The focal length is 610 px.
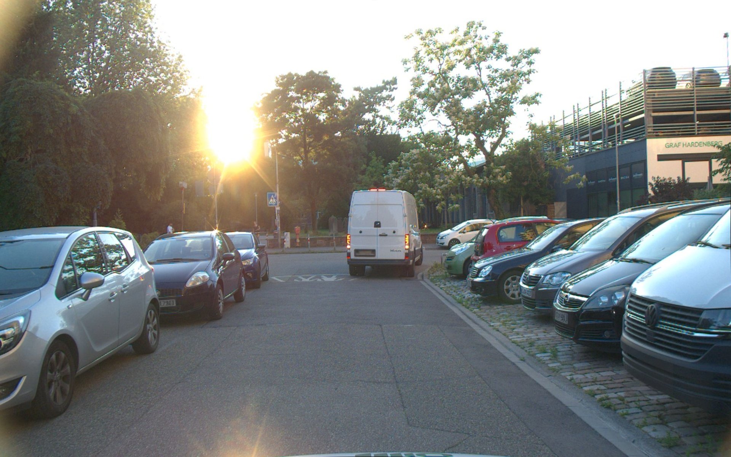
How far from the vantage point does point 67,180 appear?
16.5m

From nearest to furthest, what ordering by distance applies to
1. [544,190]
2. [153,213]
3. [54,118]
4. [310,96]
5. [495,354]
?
[495,354], [54,118], [153,213], [544,190], [310,96]

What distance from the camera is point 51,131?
642 inches

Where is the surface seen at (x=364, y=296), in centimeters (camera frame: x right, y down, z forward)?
(-16, 153, 1386)

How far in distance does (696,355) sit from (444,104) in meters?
29.8

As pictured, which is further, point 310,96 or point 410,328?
point 310,96

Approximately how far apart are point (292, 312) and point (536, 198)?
3892cm

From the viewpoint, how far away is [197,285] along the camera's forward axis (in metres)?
10.2

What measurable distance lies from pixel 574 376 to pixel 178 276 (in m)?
6.34

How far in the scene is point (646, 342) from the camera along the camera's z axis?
483 cm

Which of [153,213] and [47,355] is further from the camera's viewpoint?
[153,213]

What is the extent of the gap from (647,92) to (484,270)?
30.6m

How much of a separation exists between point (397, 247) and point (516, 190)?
31.5 metres

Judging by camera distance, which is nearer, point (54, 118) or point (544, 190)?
point (54, 118)

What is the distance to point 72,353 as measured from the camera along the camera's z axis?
5540 mm

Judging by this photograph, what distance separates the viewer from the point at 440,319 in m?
10.5

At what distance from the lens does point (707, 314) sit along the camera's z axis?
4197 millimetres

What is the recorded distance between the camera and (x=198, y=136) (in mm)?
47552

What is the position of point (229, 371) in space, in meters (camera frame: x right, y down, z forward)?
(-1.56, 1.54, 6.78)

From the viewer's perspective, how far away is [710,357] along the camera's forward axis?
4.11m

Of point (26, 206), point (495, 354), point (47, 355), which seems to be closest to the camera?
point (47, 355)

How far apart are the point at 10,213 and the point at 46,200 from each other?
2.93ft

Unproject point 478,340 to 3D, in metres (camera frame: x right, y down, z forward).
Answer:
(1.53, 1.57, 8.77)
